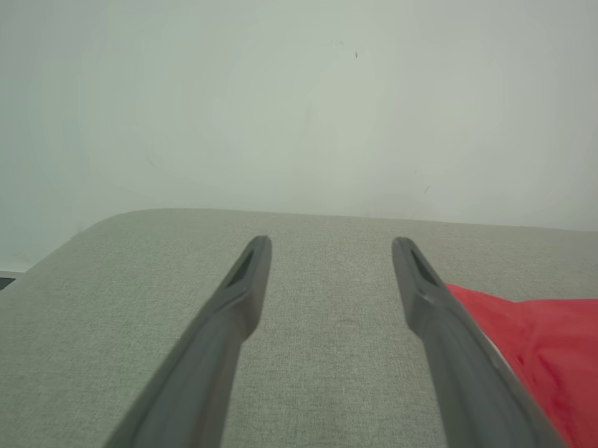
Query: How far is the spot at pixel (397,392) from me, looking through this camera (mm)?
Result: Close to 210 mm.
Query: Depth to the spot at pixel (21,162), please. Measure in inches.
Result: Estimated at 26.2 in.
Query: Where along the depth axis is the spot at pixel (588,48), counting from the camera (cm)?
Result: Approximately 51.5 cm.
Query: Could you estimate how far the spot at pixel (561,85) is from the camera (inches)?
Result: The depth is 21.5 in.
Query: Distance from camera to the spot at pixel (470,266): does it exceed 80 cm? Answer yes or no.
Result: no
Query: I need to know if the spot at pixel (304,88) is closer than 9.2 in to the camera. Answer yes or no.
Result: no
